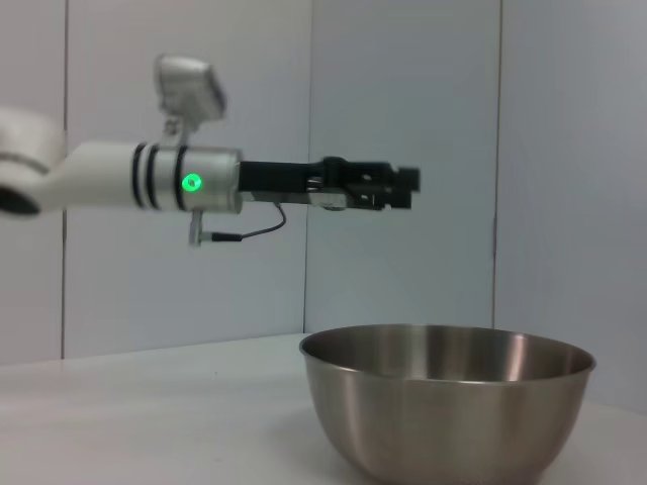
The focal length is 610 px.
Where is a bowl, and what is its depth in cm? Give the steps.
Location: (423, 404)
Opposite edges: (314, 404), (580, 404)
Size in pixels = 580 − 314 = 266 px
Physical size ≈ 18.2 cm
Distance from the camera = focal length × physical size ÷ size in pixels = 610 × 18.2 ÷ 266 = 41.7 cm
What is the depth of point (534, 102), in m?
0.735
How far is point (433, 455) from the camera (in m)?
0.393
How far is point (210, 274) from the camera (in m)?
0.966
